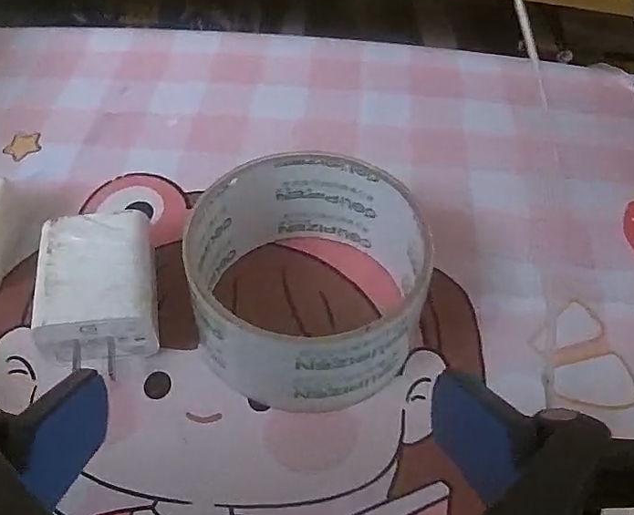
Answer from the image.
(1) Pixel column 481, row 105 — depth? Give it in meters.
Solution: 0.34 meters
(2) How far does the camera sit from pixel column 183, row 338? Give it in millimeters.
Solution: 248 millimeters
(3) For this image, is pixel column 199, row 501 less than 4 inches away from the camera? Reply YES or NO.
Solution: NO
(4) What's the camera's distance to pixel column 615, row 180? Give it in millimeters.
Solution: 306 millimeters
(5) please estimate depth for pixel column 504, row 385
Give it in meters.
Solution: 0.24 meters
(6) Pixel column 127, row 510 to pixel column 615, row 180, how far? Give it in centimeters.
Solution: 26 centimeters
